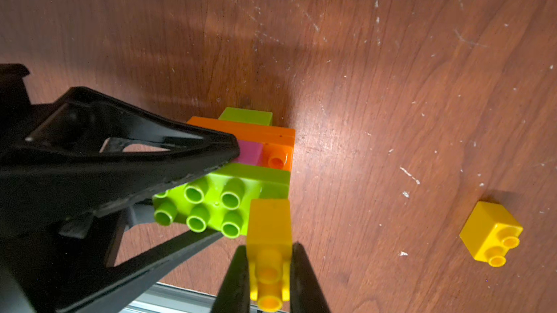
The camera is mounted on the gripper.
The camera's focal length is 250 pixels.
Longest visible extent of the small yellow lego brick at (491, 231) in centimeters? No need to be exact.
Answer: 4 centimeters
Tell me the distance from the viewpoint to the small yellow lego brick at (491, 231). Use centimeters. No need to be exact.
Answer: 15 centimeters
